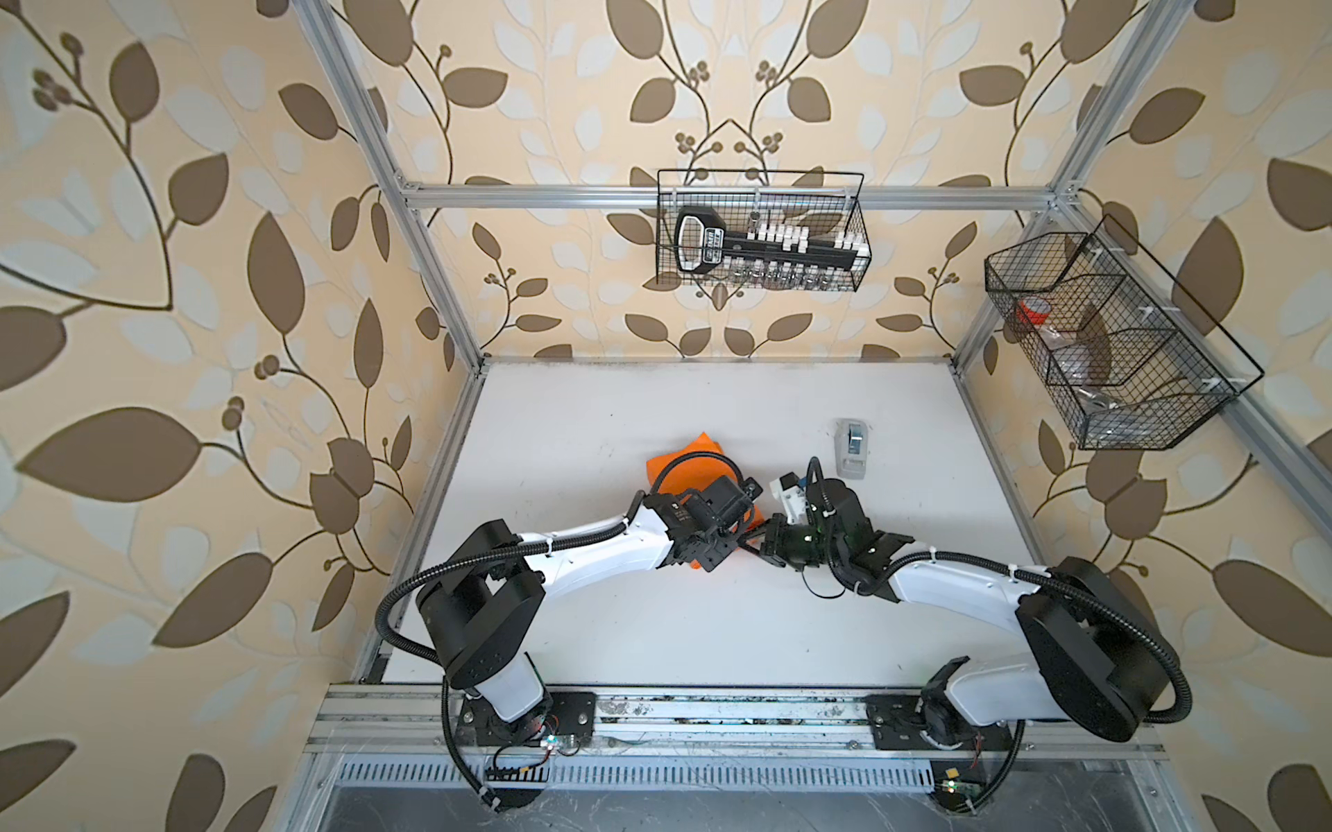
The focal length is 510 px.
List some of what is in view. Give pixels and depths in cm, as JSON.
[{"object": "black tool set in basket", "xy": [701, 244], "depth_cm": 86.1}, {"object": "red capped item in basket", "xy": [1031, 308], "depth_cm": 88.8}, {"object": "white tape dispenser", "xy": [851, 435], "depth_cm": 102.3}, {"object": "aluminium base rail", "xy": [374, 738], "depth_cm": 74.2}]
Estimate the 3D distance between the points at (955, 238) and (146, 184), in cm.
119.2
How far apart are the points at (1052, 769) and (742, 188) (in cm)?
102.0
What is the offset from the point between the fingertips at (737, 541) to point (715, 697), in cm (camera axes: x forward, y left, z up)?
-6.7, 4.0, -22.3
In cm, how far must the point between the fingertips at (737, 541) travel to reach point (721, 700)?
23.8
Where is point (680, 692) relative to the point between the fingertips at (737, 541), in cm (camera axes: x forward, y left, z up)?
-6.6, 9.4, -21.5
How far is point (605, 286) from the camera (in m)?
1.10
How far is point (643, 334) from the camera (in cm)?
120.7
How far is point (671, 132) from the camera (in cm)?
85.9
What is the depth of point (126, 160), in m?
0.50
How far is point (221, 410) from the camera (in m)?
0.60
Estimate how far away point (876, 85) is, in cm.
80.6
